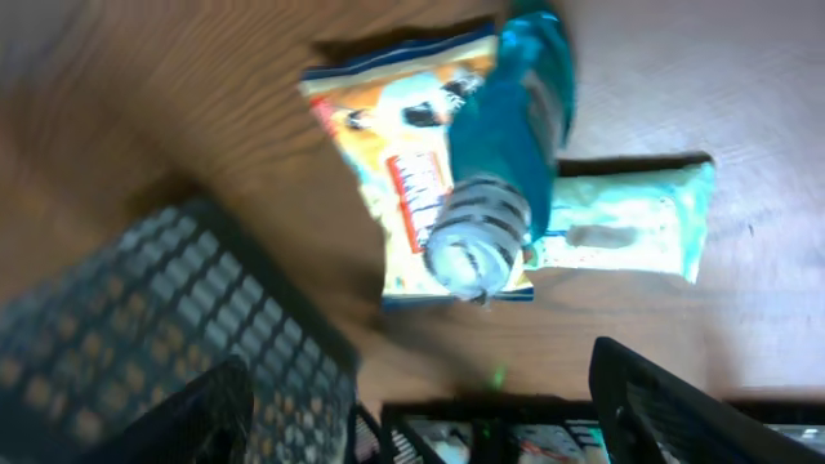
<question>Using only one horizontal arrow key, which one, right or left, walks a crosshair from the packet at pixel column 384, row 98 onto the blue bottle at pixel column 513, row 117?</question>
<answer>right</answer>
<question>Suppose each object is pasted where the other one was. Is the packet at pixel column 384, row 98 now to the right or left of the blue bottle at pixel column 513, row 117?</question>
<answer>right</answer>
